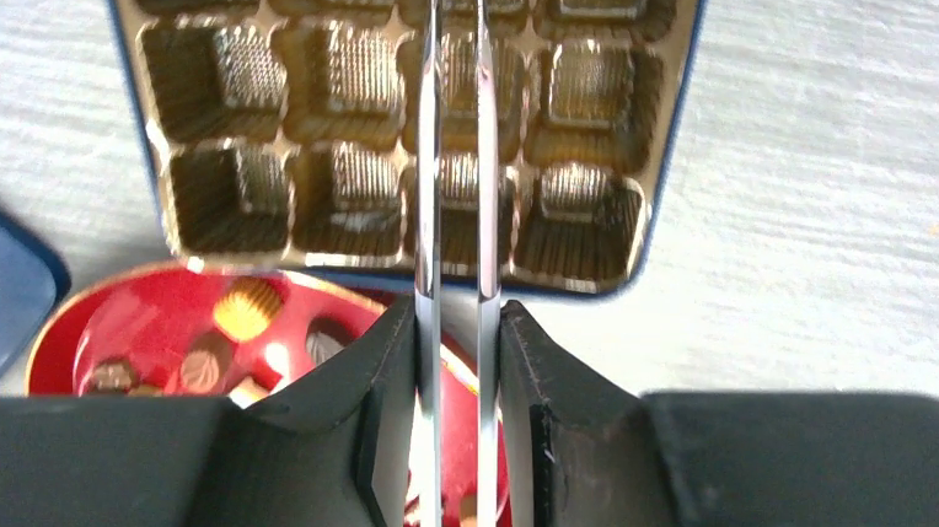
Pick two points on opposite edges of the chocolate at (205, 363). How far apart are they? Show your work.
True span ≈ 2.3 cm
Opposite edges: (187, 354), (226, 373)
Span in pixels = sqrt((226 - 187)^2 + (373 - 354)^2) = 43 px
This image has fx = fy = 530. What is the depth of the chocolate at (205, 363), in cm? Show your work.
Depth = focal length * true span / span in pixels = 530 * 2.3 / 43 = 28.3 cm
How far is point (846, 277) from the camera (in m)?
0.246
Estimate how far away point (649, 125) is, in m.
0.177
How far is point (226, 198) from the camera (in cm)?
23.4
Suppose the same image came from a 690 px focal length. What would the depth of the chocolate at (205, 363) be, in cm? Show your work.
Depth = focal length * true span / span in pixels = 690 * 2.3 / 43 = 36.9 cm
